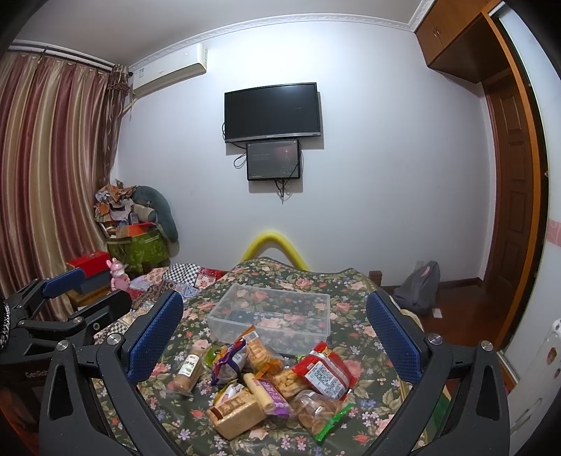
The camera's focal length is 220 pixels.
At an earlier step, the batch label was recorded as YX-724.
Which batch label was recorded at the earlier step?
YX-724
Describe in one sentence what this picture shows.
An open gripper with blue pads faces a table with a floral cloth, where a pile of packaged items sits in front of an empty clear bin, with two screens on the wall behind.
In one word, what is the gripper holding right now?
Nothing
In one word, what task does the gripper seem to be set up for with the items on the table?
Packing
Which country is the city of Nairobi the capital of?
Kenya
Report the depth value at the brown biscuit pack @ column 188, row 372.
0.32m
